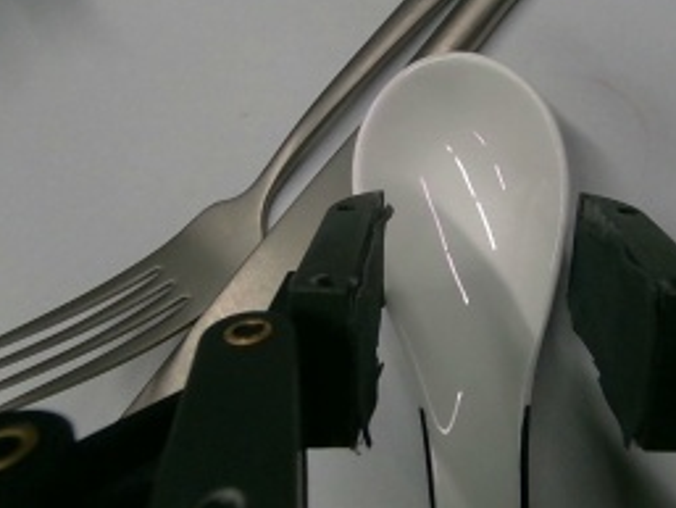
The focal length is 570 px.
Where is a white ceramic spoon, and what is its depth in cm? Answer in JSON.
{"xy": [458, 153], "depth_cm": 11.5}
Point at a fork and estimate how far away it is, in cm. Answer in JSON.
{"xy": [159, 296], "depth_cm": 13.3}
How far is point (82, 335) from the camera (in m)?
0.136
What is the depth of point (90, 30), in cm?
18.8
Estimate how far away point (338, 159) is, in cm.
13.5
